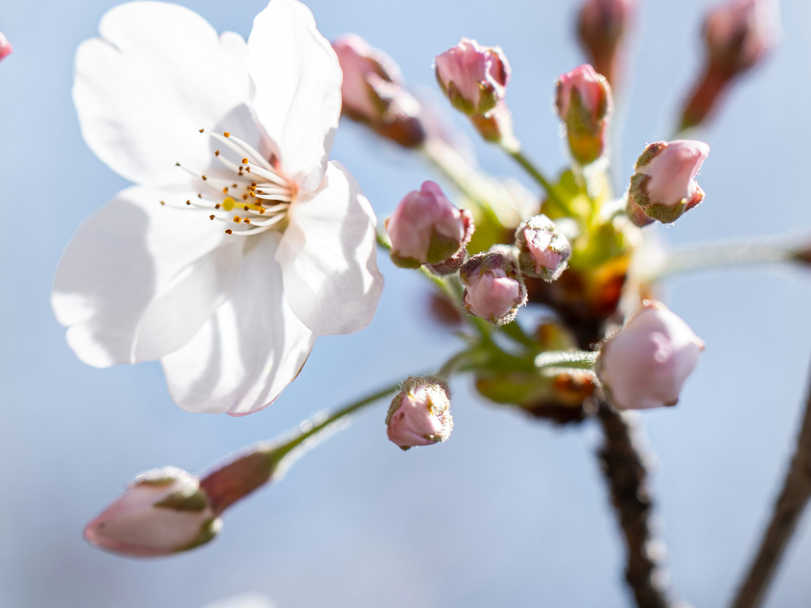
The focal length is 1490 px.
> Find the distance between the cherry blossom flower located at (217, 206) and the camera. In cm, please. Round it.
12
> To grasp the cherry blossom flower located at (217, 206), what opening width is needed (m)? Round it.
0.03
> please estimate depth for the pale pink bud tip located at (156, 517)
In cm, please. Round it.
11
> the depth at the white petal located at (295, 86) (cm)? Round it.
11
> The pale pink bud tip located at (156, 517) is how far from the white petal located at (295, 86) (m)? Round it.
0.03
